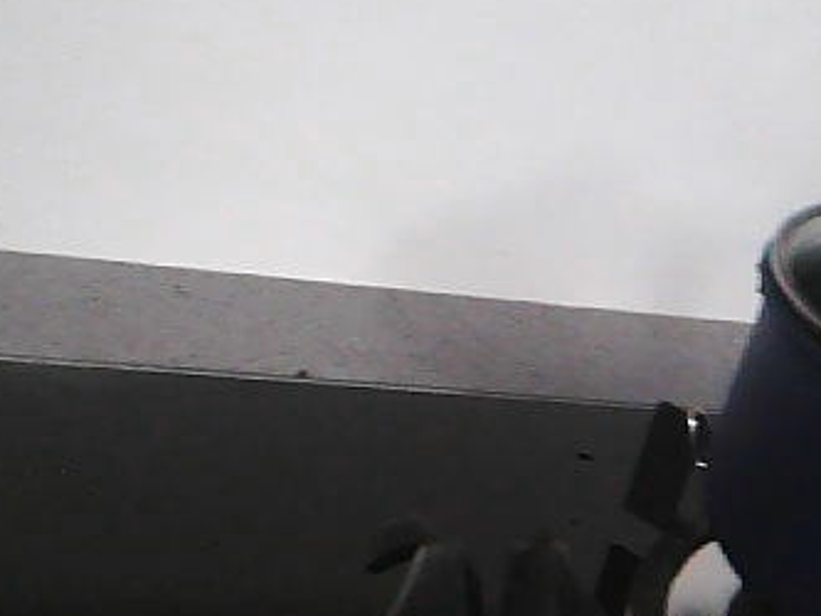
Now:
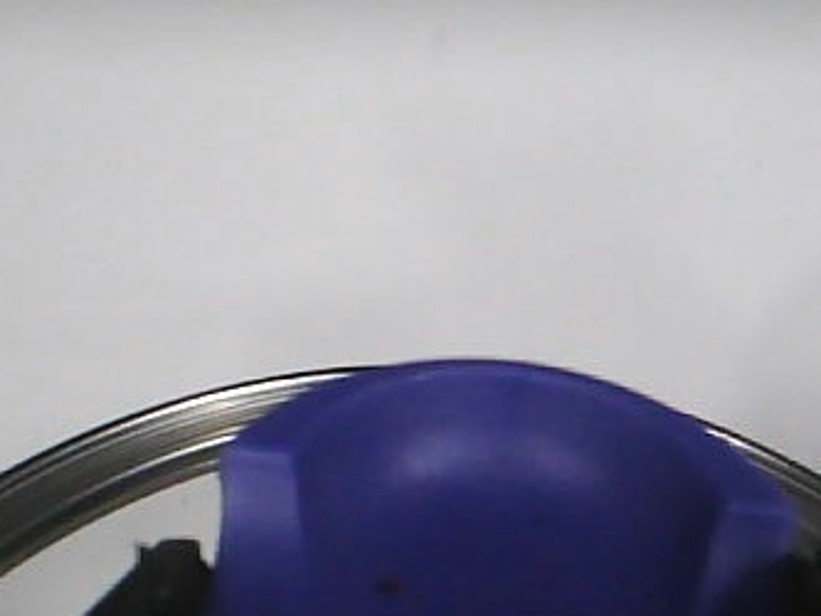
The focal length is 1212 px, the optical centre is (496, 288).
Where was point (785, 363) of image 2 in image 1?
[651, 95]
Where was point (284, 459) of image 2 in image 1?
moved
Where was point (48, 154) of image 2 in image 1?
out of view
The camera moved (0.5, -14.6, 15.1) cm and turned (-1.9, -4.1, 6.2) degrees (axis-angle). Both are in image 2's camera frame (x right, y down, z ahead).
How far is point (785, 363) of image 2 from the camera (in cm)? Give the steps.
Same point in image 1: (651, 95)
Lens distortion: small
Without the rotation = (651, 95) rotated by (1.9, 4.1, -6.2) degrees = (717, 31)
Parallax in y = 31 − 363 = -332 px
Pixels from centre = 31 − 288 = -257 px
Depth = (focal length × move down − pixels from centre × move ahead) ÷ parallax = (1212 × (-14.6) − (-257) × 15.1) ÷ (-332) = (-17695.2 − (-3880.7)) ÷ (-332) = -13814.5 ÷ (-332) = 41.6 cm
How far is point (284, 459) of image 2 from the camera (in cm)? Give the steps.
Same point in image 1: it moved, so can't triangulate
Depth ≈ 11.1 cm
